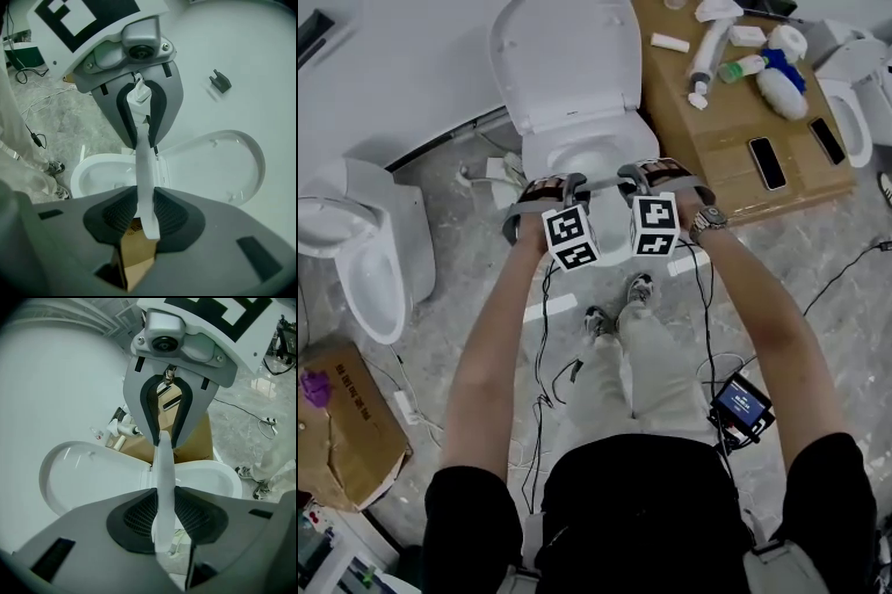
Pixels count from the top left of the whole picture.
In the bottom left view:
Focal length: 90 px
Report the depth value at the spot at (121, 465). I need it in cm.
Around 48.9 centimeters.
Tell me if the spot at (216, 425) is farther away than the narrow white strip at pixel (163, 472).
Yep.
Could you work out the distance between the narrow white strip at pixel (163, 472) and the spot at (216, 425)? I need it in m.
Around 1.119 meters.
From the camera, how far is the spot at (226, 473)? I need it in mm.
Around 302 millimeters.
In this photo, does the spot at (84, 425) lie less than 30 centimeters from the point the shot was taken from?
Nope.
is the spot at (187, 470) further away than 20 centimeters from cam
Yep.
